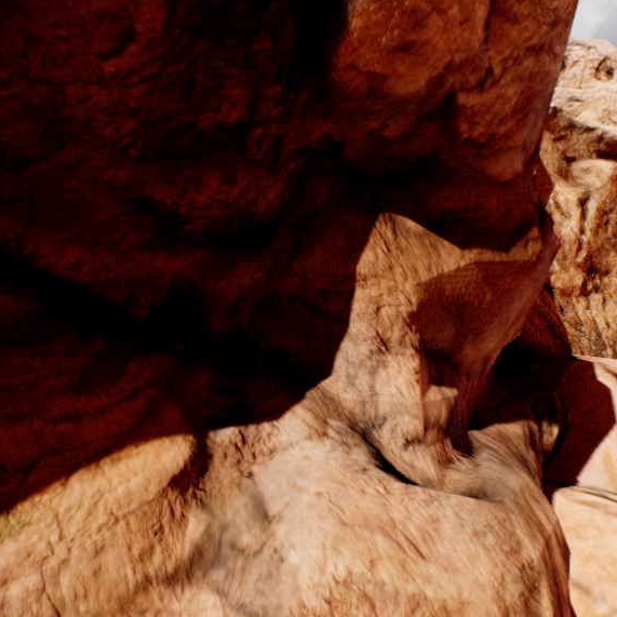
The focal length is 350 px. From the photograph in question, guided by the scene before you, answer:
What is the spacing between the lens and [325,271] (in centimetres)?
351

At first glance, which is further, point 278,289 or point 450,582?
point 278,289

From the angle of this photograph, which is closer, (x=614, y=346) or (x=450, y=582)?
(x=450, y=582)

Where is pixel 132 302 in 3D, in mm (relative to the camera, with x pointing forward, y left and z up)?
(2846, 1456, 55)

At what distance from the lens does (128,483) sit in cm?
225

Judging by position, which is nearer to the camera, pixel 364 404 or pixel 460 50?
pixel 364 404

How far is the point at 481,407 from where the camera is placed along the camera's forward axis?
5.24 m

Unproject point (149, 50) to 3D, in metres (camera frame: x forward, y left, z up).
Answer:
(2.72, 1.26, 2.05)

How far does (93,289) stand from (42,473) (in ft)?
4.36

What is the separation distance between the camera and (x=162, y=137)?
295 centimetres

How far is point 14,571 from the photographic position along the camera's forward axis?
1897 millimetres

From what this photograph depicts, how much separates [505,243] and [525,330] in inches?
356

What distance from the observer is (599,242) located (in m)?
12.7

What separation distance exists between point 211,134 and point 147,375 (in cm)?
215

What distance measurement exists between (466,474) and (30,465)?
338 centimetres

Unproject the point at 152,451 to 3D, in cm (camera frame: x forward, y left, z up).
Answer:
(234, 105, -97)

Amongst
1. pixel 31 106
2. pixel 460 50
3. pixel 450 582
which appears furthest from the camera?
pixel 460 50

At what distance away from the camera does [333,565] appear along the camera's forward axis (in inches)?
83.9

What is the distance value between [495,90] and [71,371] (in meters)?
4.92

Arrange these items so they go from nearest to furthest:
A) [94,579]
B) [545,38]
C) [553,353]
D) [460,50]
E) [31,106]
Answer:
[94,579], [31,106], [460,50], [545,38], [553,353]

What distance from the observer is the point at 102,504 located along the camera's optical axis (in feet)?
7.13

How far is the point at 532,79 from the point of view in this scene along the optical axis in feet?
13.7

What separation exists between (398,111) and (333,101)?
0.65m
